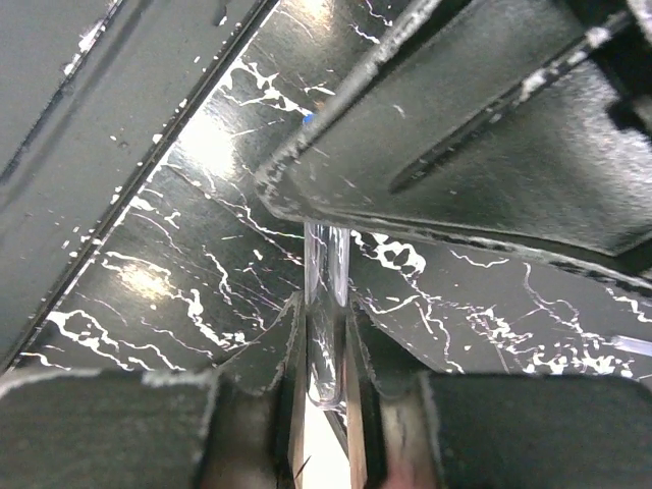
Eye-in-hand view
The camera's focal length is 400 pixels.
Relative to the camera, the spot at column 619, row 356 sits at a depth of 388 mm.
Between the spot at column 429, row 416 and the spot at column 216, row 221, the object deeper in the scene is the spot at column 216, row 221.
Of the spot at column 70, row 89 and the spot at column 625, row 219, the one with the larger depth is the spot at column 70, row 89.
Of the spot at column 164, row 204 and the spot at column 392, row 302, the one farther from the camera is the spot at column 392, row 302.
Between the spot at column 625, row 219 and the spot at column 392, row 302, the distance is 258 mm.
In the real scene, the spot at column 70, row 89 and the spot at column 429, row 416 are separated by 287 mm, point to point.
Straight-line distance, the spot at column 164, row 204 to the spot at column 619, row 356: 436 mm.
